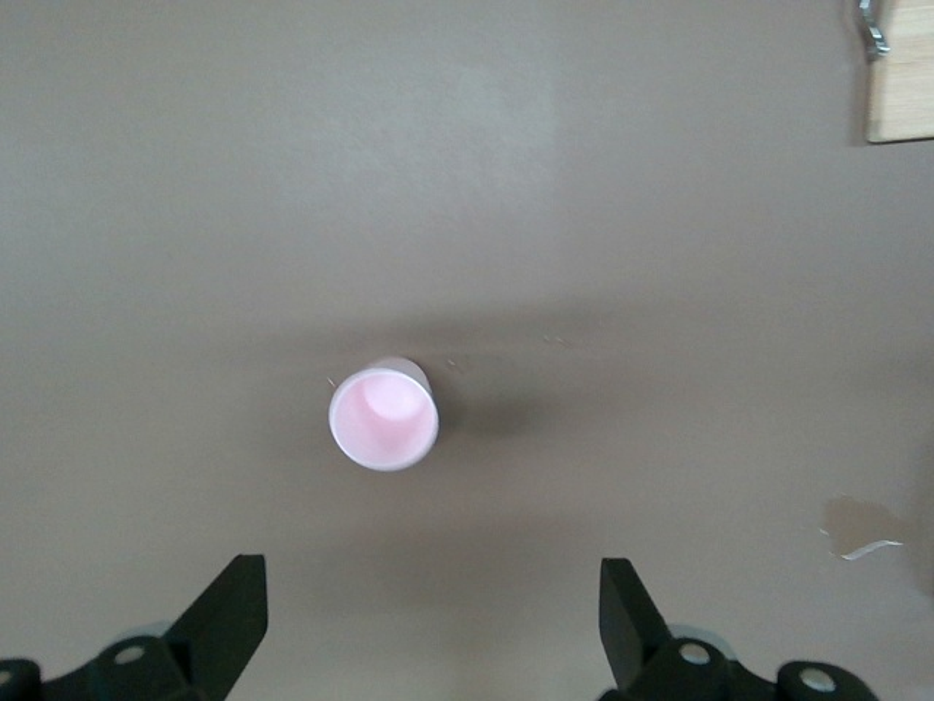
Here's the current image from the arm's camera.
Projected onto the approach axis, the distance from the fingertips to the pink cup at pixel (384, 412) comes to 324 millimeters.
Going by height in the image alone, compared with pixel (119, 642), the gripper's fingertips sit higher.
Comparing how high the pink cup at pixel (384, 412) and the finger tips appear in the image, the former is higher.
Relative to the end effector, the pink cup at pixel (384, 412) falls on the left.
